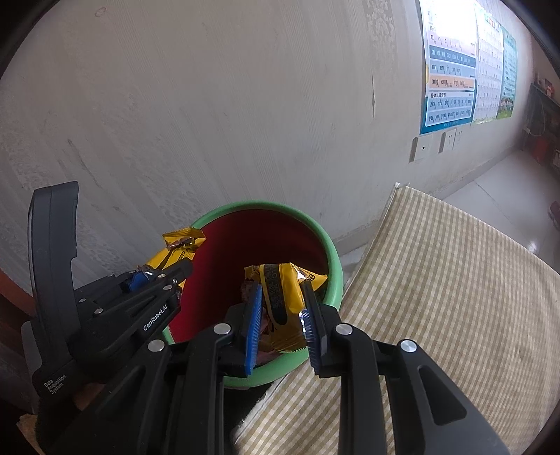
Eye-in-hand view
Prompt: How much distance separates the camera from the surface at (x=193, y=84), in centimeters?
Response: The camera is 25.6 cm from the surface at (x=193, y=84).

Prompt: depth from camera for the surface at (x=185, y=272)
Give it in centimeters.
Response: Roughly 18.2 cm from the viewpoint.

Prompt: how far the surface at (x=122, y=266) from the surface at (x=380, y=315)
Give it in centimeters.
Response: Estimated: 58.1 cm.

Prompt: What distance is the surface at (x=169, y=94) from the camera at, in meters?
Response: Maybe 0.251 m.

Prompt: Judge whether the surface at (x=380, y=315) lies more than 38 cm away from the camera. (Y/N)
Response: N

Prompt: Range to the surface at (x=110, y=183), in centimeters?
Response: Its depth is about 30.7 cm.

